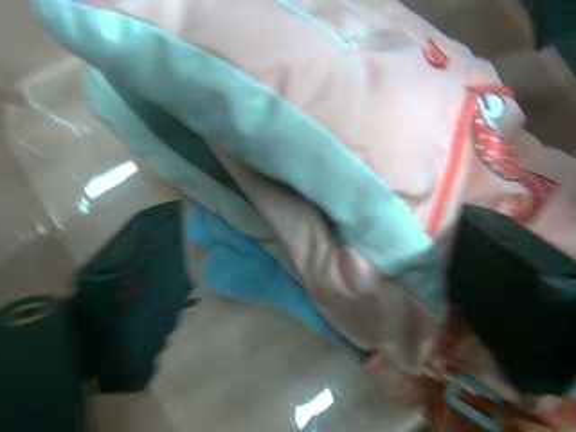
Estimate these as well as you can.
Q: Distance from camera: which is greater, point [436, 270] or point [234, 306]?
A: point [234, 306]
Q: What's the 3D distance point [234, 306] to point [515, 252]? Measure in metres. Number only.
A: 0.121
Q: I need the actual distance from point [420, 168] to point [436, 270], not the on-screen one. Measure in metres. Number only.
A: 0.022
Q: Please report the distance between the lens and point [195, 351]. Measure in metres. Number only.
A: 0.162
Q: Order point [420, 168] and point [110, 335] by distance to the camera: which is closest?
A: point [110, 335]
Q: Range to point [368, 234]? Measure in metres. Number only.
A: 0.087
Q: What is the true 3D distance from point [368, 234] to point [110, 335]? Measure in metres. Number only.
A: 0.054
